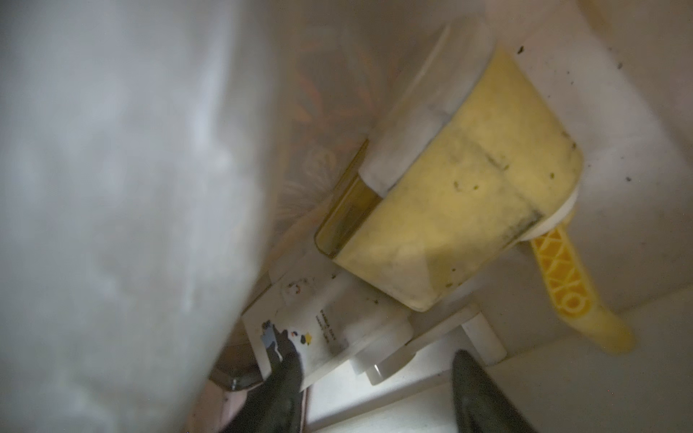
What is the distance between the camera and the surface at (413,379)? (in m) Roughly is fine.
The camera is 0.13 m from the surface at (413,379).
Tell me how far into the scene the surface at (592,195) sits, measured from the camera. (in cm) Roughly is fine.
It's roughly 10 cm from the lens.
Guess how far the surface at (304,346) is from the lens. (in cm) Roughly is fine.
13 cm or so.
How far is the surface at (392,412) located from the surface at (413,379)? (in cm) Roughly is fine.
Estimated: 2 cm.
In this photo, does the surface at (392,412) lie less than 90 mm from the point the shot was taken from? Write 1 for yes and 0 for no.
0
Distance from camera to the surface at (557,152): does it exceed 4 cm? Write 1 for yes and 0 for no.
1
